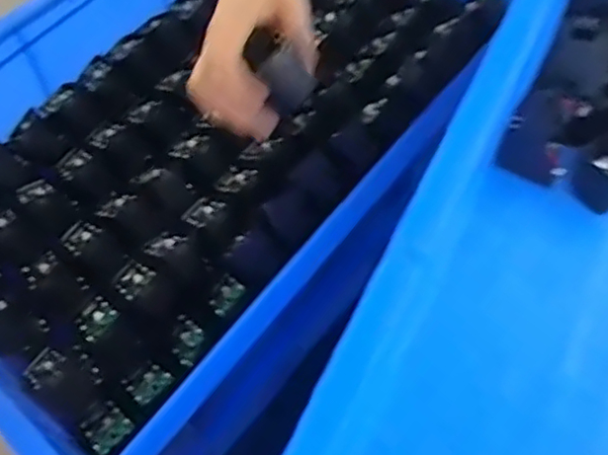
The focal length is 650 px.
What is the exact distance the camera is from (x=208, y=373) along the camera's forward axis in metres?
0.46

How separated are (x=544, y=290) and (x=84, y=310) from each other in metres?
0.38

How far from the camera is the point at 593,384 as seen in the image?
416 mm

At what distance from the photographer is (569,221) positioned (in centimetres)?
46.0

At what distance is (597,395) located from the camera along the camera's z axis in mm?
413

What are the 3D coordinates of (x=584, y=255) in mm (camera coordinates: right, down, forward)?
(184, 16, 446)

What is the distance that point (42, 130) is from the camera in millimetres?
639

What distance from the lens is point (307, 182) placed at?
0.57m

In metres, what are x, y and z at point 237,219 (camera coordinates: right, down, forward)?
(-0.061, -0.009, 0.582)

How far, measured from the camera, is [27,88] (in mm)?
646

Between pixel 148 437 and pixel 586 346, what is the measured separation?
11.15 inches

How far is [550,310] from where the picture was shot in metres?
0.43

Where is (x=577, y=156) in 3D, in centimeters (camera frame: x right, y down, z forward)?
(19.2, -5.3, 47.0)

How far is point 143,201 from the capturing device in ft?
1.92
